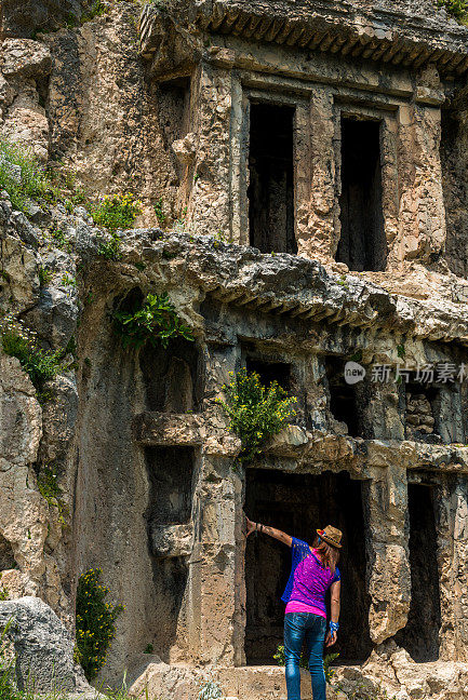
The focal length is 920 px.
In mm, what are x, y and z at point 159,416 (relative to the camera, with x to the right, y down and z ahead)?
(-802, 715, 9917)

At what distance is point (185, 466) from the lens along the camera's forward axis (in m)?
10.3

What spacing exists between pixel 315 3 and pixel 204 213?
299 centimetres

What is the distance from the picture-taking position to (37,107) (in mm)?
11222

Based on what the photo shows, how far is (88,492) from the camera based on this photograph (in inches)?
376

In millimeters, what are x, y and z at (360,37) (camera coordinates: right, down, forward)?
(1585, -3922, 11699)

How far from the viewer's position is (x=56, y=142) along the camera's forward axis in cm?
1139

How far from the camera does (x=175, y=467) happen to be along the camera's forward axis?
10.3 meters

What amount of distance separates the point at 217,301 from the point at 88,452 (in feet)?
7.19

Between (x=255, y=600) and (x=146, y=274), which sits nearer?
(x=146, y=274)

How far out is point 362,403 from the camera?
11179 mm

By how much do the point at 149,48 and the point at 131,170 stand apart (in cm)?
159

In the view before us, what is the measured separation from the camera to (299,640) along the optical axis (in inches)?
338

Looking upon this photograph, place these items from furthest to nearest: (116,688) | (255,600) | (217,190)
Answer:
1. (255,600)
2. (217,190)
3. (116,688)

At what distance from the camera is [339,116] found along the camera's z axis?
12097 mm

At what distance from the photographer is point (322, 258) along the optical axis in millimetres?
11423

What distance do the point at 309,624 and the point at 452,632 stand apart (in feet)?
9.72

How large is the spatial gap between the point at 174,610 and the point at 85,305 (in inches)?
134

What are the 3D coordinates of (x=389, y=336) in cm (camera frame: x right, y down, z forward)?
(188, -16, 1118)

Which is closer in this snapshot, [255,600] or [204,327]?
[204,327]

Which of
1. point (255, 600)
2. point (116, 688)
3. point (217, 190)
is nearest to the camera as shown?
point (116, 688)

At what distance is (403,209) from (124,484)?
17.2ft
